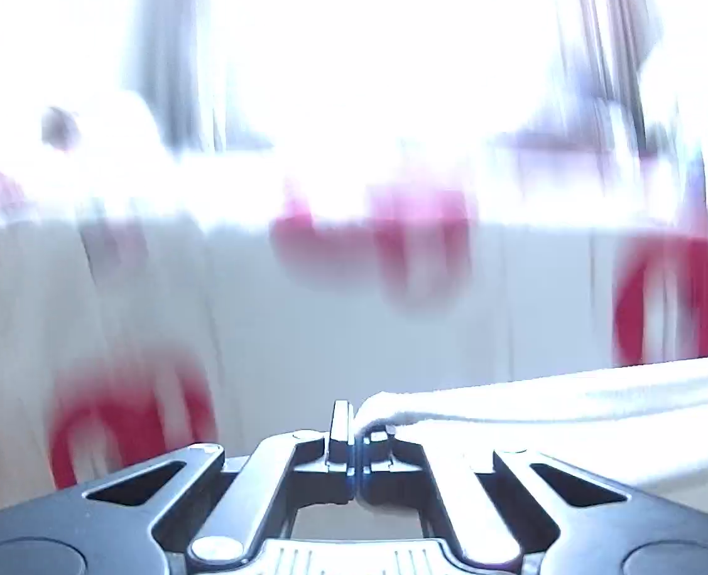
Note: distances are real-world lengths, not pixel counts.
* **the spot at pixel x=680, y=565 ↔ the spot at pixel x=188, y=42 distance:** 1801 mm
* **distance between the spot at pixel x=583, y=363 and the spot at pixel x=243, y=279:** 320 mm
* **the spot at pixel x=188, y=42 z distance from camera:** 1467 mm
* **3D dist the spot at pixel x=134, y=368 to the spot at pixel x=406, y=498:** 364 mm
